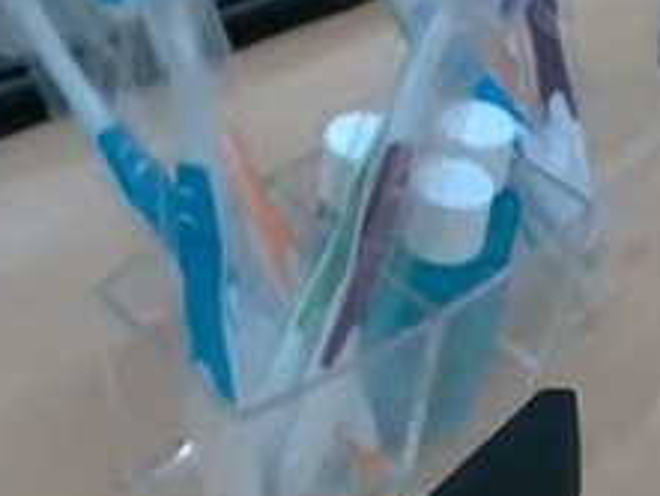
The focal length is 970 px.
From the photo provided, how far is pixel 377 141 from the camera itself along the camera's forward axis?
0.230m

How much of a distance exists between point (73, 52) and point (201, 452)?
9.8 cm

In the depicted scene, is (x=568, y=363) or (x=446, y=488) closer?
(x=446, y=488)

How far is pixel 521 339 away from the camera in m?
0.323

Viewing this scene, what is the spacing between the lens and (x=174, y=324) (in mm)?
245

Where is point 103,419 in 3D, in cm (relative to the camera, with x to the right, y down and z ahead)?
(-6.5, 5.1, 31.1)

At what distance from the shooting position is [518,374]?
326mm

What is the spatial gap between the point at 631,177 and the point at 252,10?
0.190 metres

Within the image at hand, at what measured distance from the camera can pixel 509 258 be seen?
267mm

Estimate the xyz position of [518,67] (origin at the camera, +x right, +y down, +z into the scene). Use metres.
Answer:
(0.060, -0.058, 0.306)

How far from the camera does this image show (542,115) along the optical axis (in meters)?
0.312

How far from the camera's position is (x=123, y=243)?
14.48 inches

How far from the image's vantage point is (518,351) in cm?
32.8

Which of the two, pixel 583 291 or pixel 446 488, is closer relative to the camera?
pixel 446 488

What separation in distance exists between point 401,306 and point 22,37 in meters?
0.104

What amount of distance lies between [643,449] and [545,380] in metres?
0.041

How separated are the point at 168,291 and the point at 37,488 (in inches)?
3.22

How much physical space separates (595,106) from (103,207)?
22.7cm

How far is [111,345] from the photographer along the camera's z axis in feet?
1.091

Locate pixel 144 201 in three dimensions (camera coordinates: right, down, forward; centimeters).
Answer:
(-4.2, -1.1, 24.4)
